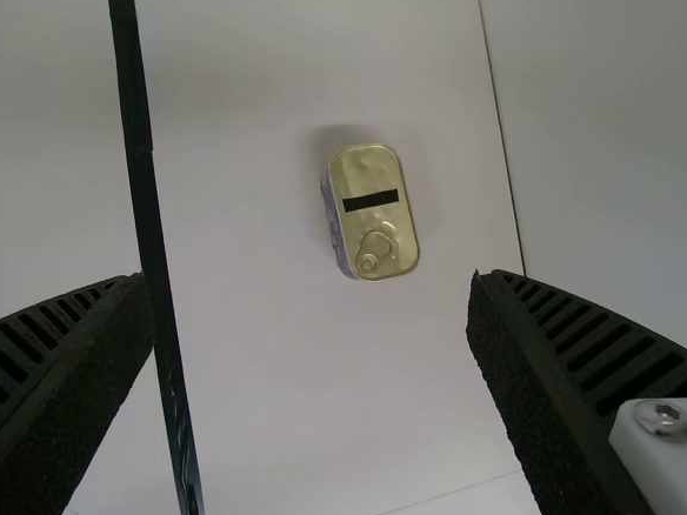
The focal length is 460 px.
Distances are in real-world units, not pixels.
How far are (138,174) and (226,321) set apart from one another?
130 mm

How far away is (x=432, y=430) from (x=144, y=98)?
35.4 centimetres

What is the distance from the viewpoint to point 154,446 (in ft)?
1.100

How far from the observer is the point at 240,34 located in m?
0.373

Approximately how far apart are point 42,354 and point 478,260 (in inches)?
14.61

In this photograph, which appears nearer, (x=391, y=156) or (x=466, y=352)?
(x=391, y=156)

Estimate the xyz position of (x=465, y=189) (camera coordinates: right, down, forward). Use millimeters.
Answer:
(108, -60, 411)

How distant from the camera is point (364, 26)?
0.400m

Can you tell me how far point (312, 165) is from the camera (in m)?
0.380

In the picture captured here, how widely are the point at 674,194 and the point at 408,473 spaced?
0.281m

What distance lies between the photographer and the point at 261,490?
0.351 m

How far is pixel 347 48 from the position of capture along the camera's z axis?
395mm

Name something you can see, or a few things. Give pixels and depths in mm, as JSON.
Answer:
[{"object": "tin", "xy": [374, 214], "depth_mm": 342}]

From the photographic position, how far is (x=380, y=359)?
38.1 centimetres

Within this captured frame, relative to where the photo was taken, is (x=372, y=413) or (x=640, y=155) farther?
(x=372, y=413)

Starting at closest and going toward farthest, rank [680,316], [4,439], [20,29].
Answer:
[4,439] < [680,316] < [20,29]

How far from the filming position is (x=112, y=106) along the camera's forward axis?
1.135 feet

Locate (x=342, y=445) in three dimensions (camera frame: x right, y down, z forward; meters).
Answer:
(0.000, 0.150, 0.369)
